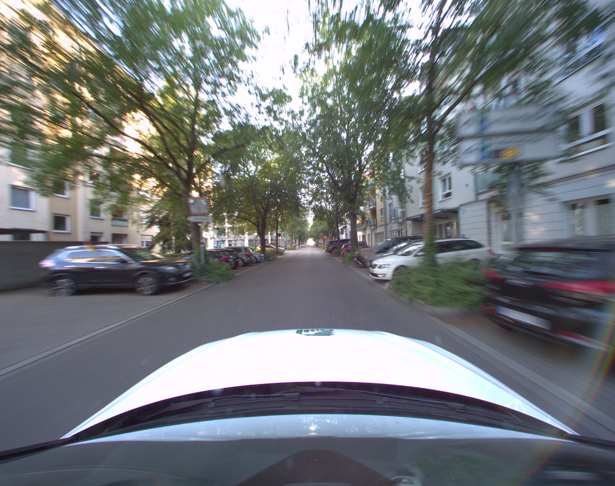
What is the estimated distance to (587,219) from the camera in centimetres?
769

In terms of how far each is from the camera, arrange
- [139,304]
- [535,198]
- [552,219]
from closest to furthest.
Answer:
[139,304] → [552,219] → [535,198]

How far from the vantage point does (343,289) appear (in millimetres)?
7723

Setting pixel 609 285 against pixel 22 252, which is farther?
pixel 22 252

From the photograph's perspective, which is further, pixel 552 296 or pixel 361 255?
pixel 361 255

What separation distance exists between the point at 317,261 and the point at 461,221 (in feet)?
34.8

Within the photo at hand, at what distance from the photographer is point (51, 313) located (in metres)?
5.71

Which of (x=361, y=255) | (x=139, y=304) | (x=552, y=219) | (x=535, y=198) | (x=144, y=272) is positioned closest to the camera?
(x=139, y=304)

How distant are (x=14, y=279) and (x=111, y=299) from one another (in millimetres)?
4986

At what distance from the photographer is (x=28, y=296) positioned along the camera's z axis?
743 centimetres

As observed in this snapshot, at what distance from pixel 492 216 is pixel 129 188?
1886cm

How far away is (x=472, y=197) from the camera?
42.4 ft

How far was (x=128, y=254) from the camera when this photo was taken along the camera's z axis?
799cm

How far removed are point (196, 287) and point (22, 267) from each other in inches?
254

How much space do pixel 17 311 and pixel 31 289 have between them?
404 cm

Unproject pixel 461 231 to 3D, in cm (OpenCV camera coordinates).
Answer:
(906, -59, 1393)

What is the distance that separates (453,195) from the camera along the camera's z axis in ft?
47.8

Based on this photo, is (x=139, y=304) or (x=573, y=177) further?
(x=573, y=177)

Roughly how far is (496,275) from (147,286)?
30.7ft

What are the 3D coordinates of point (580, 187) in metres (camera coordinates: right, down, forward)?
(9.02, -1.79, 7.73)

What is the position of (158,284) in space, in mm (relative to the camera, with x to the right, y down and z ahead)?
(-5153, 1423, 7749)

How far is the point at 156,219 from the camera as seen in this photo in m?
24.6

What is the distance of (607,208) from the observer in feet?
23.8
